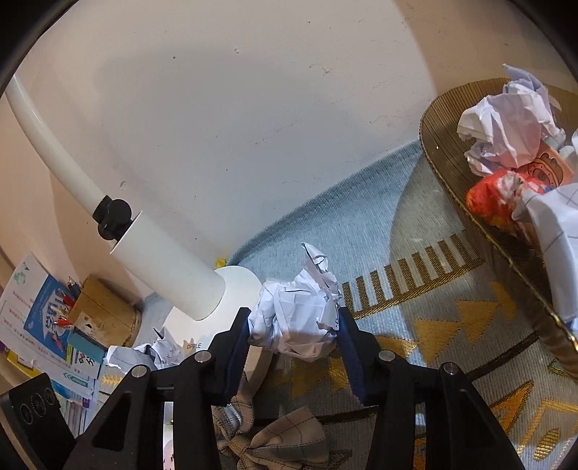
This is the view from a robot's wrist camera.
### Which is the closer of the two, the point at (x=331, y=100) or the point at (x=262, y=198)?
I'd say the point at (x=331, y=100).

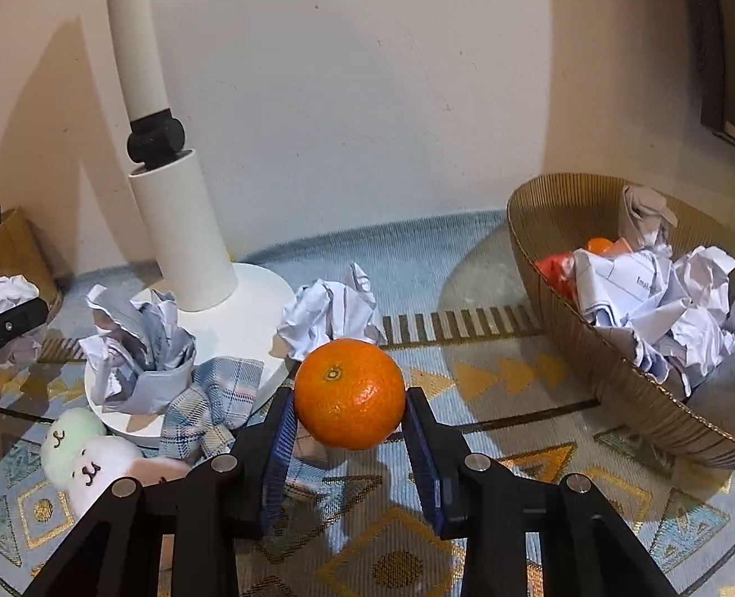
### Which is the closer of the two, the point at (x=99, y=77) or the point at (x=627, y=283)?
I'd say the point at (x=627, y=283).

